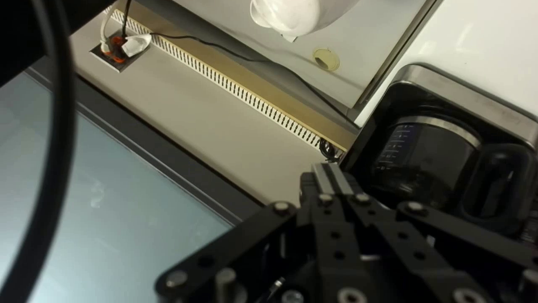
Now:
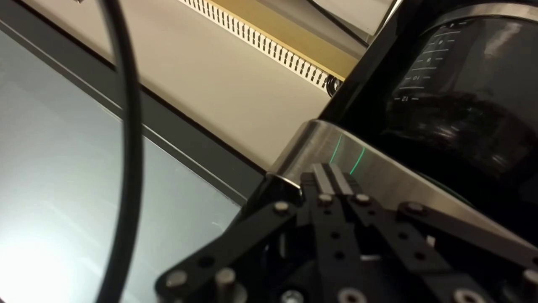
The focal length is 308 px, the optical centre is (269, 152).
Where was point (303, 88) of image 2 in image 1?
[298, 145]
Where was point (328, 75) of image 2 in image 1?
[321, 138]
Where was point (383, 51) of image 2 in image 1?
[367, 136]
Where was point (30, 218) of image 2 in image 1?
[58, 251]
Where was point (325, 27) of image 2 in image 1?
[315, 100]
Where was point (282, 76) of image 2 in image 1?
[281, 134]
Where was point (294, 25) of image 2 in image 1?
[292, 98]
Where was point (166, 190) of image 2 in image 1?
[184, 226]
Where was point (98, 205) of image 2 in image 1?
[122, 239]
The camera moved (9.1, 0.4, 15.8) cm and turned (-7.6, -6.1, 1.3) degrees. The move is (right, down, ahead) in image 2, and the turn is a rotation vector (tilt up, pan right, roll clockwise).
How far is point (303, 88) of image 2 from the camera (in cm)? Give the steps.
Match in image 1: (298, 145)
Lens distortion: small
Corrected for the turn = (298, 145) rotated by (7.6, 6.1, -1.3) degrees = (332, 102)
Parallax in x = 332 - 303 = 29 px
Pixels from centre = 332 - 269 = 63 px
Depth = (focal length * move right - pixels from centre * move ahead) / parallax = (308 * 9.1 - 63 * 15.8) / 29 = (2802.8 - 995.4) / 29 = 1807.4 / 29 = 62.3 cm
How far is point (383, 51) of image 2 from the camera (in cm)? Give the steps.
Match in image 1: (367, 136)
Lens distortion: small
Corrected for the turn = (367, 136) rotated by (7.6, 6.1, -1.3) degrees = (406, 90)
Parallax in y = 90 - 51 = 39 px
Pixels from centre = 90 - 152 = -62 px
Depth = (focal length * move down - pixels from centre * move ahead) / parallax = (308 * 0.4 - (-62) * 15.8) / 39 = (123.2 - (-979.6)) / 39 = 1102.8 / 39 = 28.3 cm
